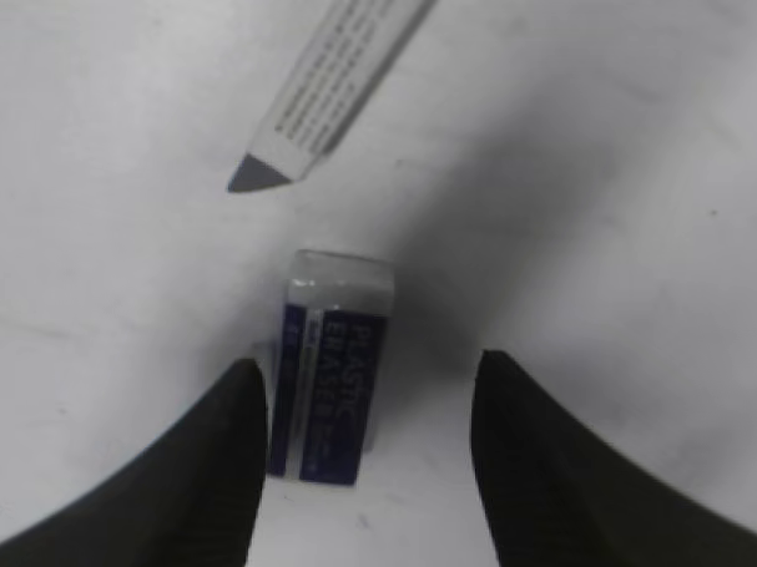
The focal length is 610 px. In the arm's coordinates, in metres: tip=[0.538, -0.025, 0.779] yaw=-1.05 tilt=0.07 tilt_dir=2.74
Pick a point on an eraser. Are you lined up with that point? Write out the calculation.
Eraser: at (329, 381)
Spot straight below the gripper: (371, 399)
Offset right in the picture: about -0.008 m
Offset up in the picture: about 0.004 m
Picture right, in the arm's axes = (cos(yaw), sin(yaw)) = (cos(-1.05), sin(-1.05)) = (0.498, -0.867)
Picture up, in the arm's axes = (-sin(yaw), cos(yaw)) = (0.867, 0.498)
Move = offset right * picture right + offset up * picture up = -0.008 * (0.498, -0.867) + 0.004 * (0.867, 0.498) = (-0.001, 0.009) m
New position = tip + move = (0.538, -0.025) + (-0.001, 0.009) = (0.537, -0.016) m
Length of the move = sqrt((-0.001)^2 + 0.009^2) = 0.009 m
Lined up (within 0.02 m)? 0.009 < 0.02, so yes
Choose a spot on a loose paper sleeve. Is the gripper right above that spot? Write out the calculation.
Loose paper sleeve: at (338, 81)
Spot straight below the gripper: (371, 399)
Offset right in the picture: about -0.005 m
Offset up in the picture: about 0.062 m
Picture right, in the arm's axes = (cos(yaw), sin(yaw)) = (cos(-1.05), sin(-1.05)) = (0.498, -0.867)
Picture up, in the arm's axes = (-sin(yaw), cos(yaw)) = (0.867, 0.498)
Move = offset right * picture right + offset up * picture up = -0.005 * (0.498, -0.867) + 0.062 * (0.867, 0.498) = (0.051, 0.035) m
New position = tip + move = (0.538, -0.025) + (0.051, 0.035) = (0.589, 0.010) m
Length of the move = sqrt(0.051^2 + 0.035^2) = 0.062 m
Lined up (within 0.02 m)? 0.062 >= 0.02, so no
